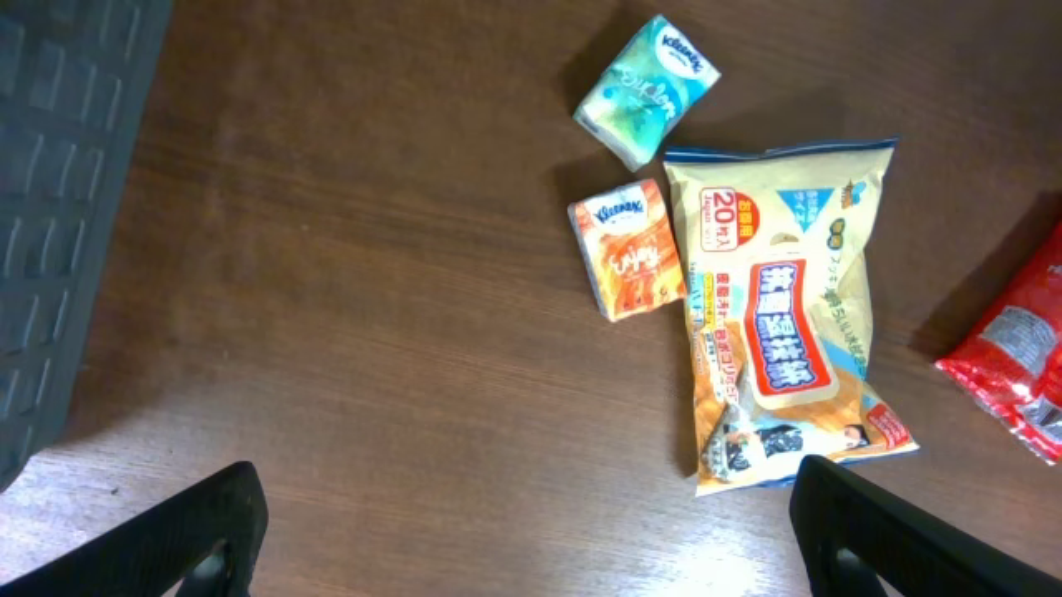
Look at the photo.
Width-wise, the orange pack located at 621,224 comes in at 2.1 in.
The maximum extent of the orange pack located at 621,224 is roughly 2.9 in.
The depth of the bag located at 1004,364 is 13.8 in.
